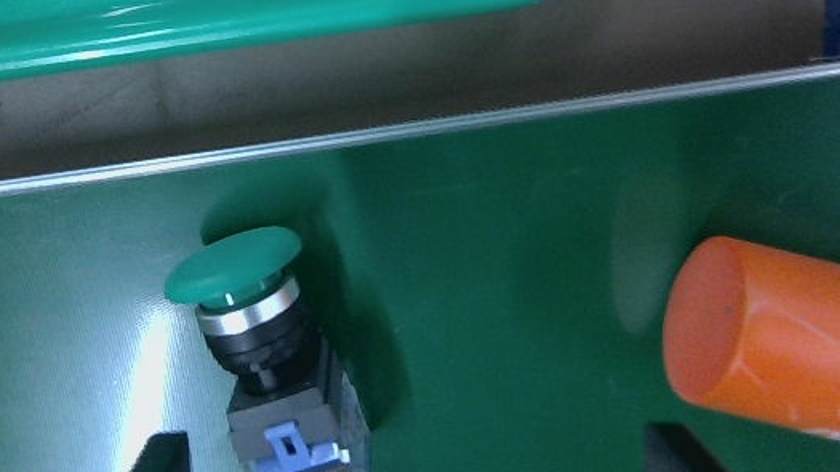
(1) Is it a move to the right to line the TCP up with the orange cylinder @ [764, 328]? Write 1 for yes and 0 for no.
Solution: 1
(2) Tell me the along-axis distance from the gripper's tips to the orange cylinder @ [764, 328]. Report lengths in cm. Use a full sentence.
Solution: Projected onto the approach axis, the distance from the fingertips to the orange cylinder @ [764, 328] comes to 2.7 cm.
